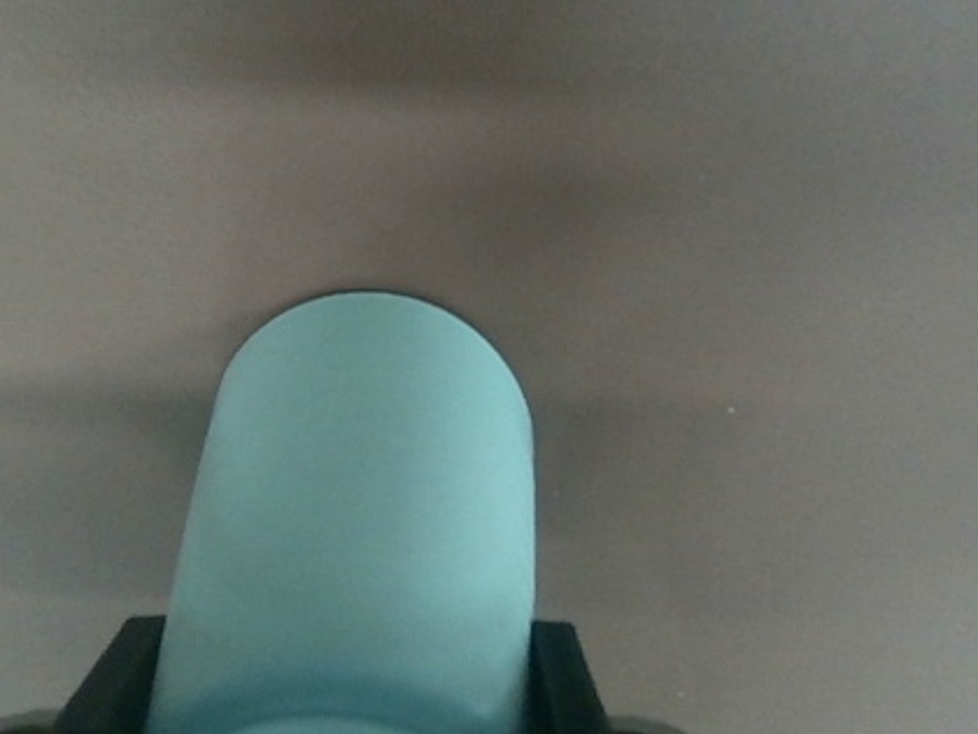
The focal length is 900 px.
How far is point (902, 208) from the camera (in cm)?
16.4
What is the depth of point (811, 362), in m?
0.181
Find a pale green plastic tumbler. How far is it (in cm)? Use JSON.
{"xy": [341, 728], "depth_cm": 11.6}
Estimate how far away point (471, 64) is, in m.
0.155
